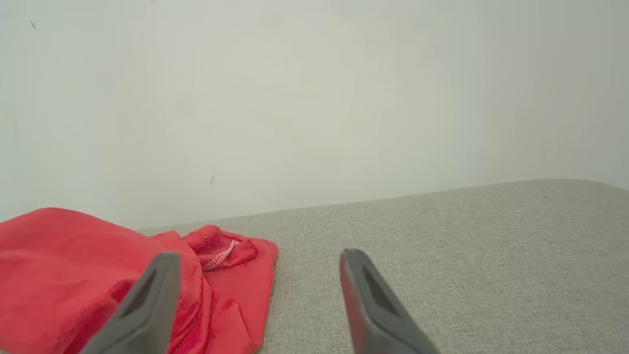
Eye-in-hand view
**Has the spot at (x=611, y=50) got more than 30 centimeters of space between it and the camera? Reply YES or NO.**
YES

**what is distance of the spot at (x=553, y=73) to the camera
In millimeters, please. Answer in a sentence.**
The distance between the lens and the spot at (x=553, y=73) is 568 millimeters.

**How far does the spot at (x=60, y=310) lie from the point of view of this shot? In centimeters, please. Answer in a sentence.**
The spot at (x=60, y=310) is at a depth of 18.0 centimeters.

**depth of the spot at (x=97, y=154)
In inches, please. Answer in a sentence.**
Relative to the camera, the spot at (x=97, y=154) sits at a depth of 22.6 inches.

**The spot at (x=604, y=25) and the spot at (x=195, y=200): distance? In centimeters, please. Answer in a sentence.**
The segment joining the spot at (x=604, y=25) and the spot at (x=195, y=200) has a length of 58.4 centimeters.

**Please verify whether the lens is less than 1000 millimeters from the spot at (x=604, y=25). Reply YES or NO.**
YES

